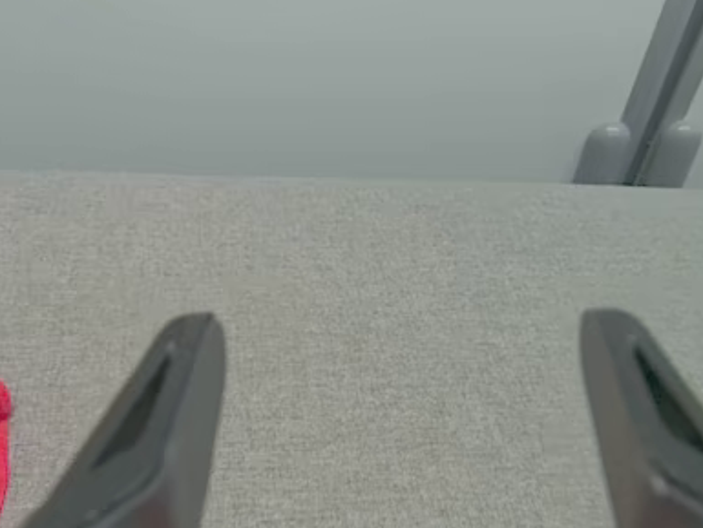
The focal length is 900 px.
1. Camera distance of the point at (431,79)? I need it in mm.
723
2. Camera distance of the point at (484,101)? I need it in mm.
745
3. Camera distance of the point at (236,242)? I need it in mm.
432
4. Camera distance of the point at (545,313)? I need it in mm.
405
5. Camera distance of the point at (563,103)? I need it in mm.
755
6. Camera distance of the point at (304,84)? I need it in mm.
714
